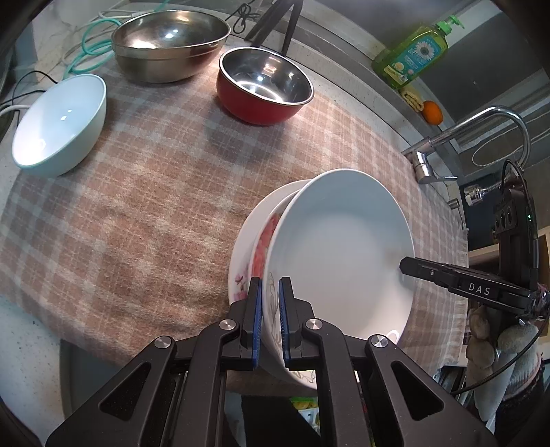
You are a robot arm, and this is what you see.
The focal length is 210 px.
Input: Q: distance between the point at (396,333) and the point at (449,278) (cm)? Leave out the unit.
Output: 7.3
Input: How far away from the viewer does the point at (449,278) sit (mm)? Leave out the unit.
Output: 132
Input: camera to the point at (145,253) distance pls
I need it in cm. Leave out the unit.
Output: 15.5
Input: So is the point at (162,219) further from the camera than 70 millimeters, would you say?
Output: yep
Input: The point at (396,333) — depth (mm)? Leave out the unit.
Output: 160
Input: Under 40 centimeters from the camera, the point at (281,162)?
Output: yep
